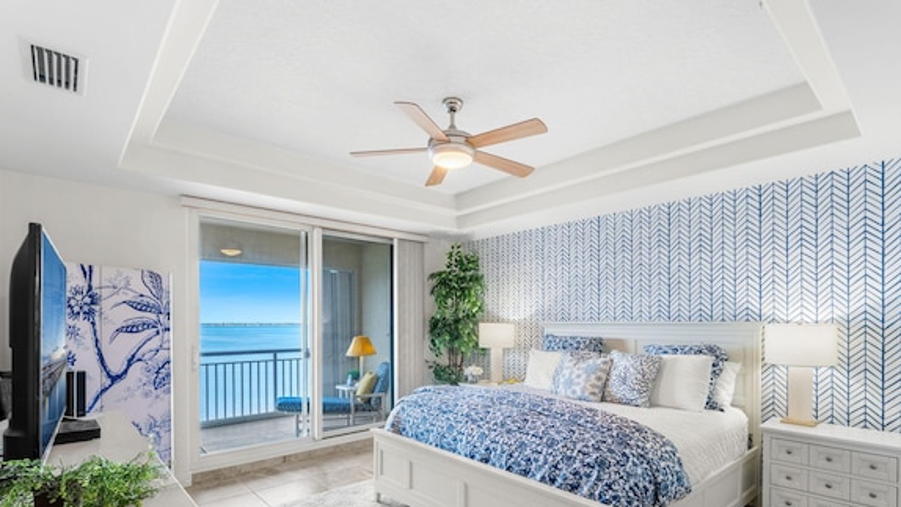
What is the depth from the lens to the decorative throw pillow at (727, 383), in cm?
346.5
